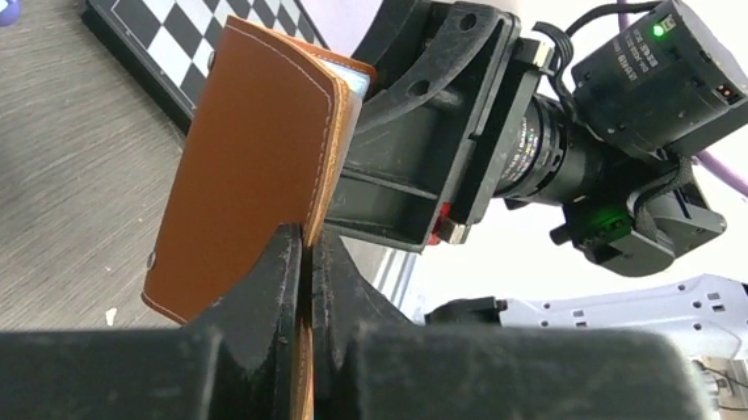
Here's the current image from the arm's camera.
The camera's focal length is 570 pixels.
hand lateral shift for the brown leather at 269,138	Left 0.8 centimetres.
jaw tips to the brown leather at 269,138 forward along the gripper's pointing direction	1.9 centimetres.
